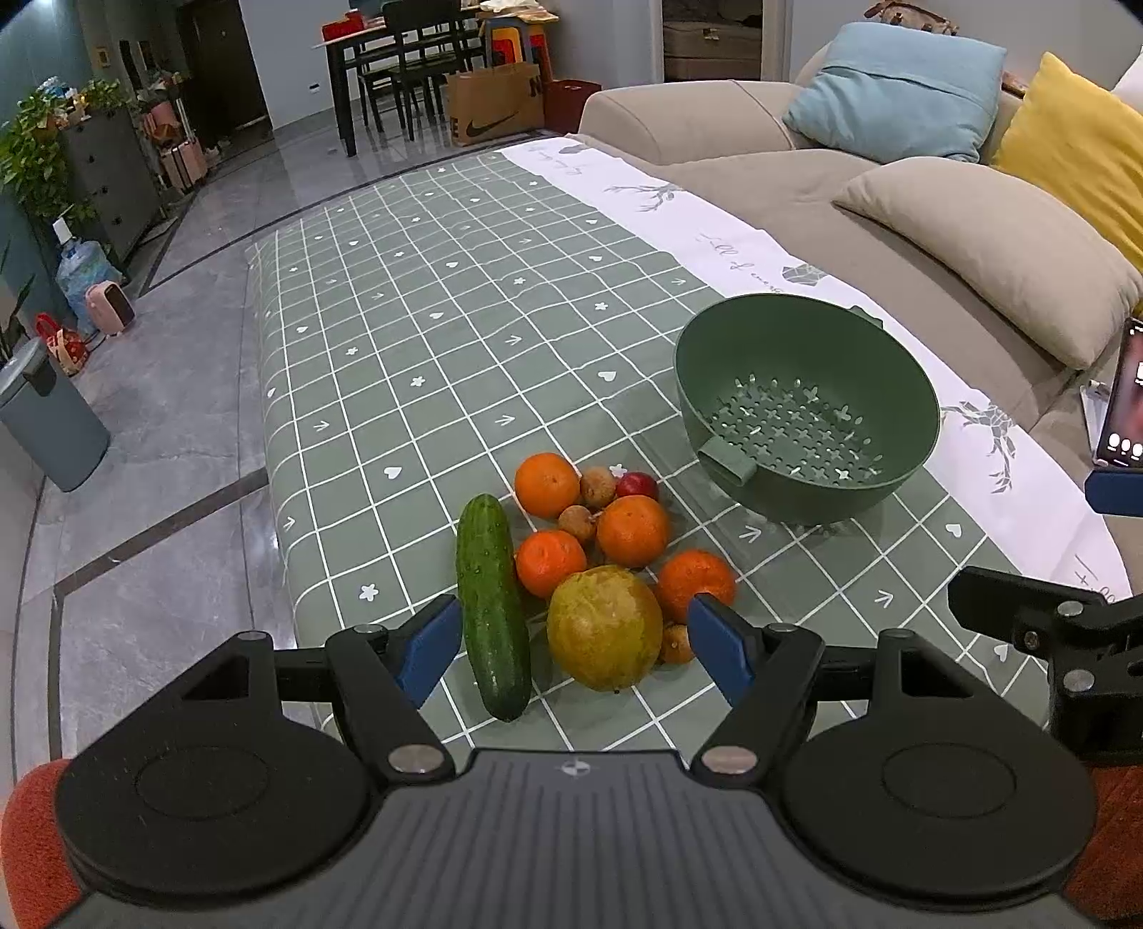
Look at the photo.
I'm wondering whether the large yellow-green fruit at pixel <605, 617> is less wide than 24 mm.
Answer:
no
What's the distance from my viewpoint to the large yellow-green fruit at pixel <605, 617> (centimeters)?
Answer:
Around 26.2 cm.
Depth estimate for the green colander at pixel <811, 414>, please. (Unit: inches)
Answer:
16.2 in or so.
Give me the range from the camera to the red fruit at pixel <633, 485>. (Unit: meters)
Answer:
It's roughly 0.353 m from the lens.
